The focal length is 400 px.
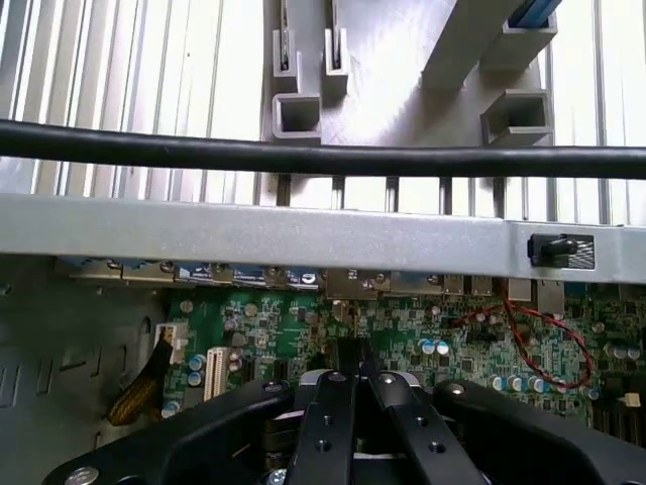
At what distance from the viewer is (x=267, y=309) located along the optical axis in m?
0.26

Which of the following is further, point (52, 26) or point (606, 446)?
point (52, 26)

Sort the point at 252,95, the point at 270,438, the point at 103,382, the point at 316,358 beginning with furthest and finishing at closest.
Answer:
the point at 252,95 > the point at 316,358 > the point at 103,382 > the point at 270,438

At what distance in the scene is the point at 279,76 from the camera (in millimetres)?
270

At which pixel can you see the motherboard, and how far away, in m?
(252,323), 0.259 m

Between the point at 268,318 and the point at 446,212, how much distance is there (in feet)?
0.49

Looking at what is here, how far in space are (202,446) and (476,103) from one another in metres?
0.29

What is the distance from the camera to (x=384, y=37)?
30.1cm

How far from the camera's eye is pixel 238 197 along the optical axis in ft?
0.94

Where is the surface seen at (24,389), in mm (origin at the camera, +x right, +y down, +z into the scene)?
(-107, 51, 141)

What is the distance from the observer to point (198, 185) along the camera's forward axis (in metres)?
0.29

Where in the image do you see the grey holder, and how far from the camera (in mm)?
[338, 81], 277 mm

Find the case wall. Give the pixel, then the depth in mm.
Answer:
(302, 236), 109 mm

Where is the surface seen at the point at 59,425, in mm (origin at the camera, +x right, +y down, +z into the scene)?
(-109, 74, 162)

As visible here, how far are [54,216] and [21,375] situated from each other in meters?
0.07

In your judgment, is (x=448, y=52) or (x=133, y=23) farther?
(x=133, y=23)

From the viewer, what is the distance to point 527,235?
114 mm

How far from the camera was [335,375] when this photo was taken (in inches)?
4.71

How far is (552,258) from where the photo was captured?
113 millimetres

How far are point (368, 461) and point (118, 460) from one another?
5.0cm
